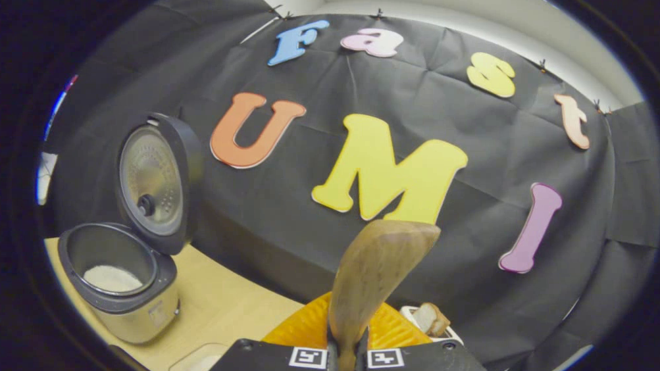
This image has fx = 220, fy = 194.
Which is closer: pixel (234, 320), pixel (243, 141)?
Answer: pixel (234, 320)
distance camera pixel (169, 239)
Answer: 0.266 m
For the log: distance between pixel (364, 145) and pixel (243, 141)?
Answer: 0.345 m
Which has more distance from the camera: pixel (214, 222) or pixel (417, 291)?
Answer: pixel (214, 222)
How long would a straight line from pixel (215, 218) to pixel (169, 239) be?
Answer: 0.334 m
Depth of pixel (364, 145) from the viewer?
Answer: 0.561 m
Roughly how far is pixel (417, 291) from pixel (234, 320) in the actual scene?
Answer: 0.471 m
